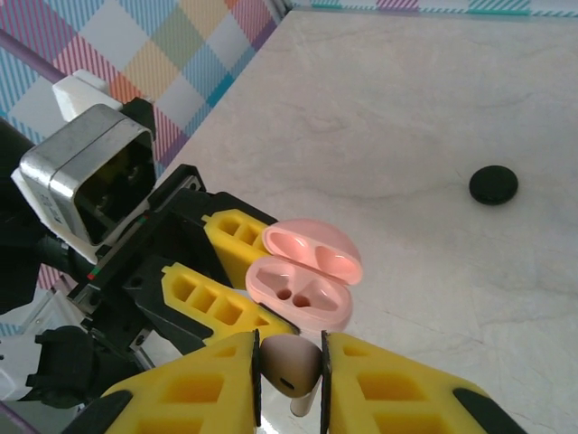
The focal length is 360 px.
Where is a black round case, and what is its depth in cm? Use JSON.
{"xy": [494, 184], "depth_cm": 39.9}
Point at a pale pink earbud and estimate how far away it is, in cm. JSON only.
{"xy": [287, 369], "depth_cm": 8.5}
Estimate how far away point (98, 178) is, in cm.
12.5
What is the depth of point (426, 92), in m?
0.520
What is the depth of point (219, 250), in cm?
18.7
